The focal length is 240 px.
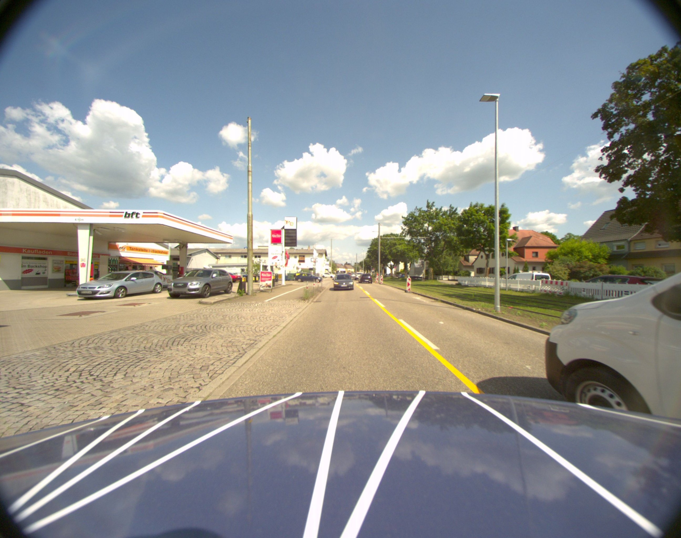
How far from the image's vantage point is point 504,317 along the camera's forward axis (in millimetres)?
9177

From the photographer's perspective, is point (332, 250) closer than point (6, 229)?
No

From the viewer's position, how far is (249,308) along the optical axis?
10667 mm

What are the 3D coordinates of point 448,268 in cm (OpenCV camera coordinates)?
(2514, -69, 5648)

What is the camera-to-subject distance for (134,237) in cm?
1902

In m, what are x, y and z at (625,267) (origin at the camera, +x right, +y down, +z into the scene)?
(33.22, -0.49, 28.02)

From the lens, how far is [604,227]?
107 ft

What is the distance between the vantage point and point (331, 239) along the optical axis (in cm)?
7685

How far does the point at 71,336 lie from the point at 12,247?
18.9 metres

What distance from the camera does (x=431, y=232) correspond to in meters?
41.7

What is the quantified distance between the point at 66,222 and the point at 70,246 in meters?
8.88

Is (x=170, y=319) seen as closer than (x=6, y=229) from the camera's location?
Yes

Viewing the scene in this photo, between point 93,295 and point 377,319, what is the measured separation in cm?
1415

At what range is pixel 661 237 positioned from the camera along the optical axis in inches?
461

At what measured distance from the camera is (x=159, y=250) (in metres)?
29.4

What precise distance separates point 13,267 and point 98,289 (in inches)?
444

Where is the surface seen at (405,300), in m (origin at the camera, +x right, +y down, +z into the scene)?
(4.01, 1.82, 14.96)

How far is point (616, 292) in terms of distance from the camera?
42.2 feet

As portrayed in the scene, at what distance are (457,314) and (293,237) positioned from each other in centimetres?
1920

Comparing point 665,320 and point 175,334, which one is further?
point 665,320

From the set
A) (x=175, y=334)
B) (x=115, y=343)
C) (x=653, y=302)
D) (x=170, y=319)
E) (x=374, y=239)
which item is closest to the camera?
(x=115, y=343)

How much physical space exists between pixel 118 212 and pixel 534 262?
170 ft

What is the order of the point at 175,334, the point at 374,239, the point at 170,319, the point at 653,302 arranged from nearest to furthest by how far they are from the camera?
the point at 175,334, the point at 170,319, the point at 653,302, the point at 374,239
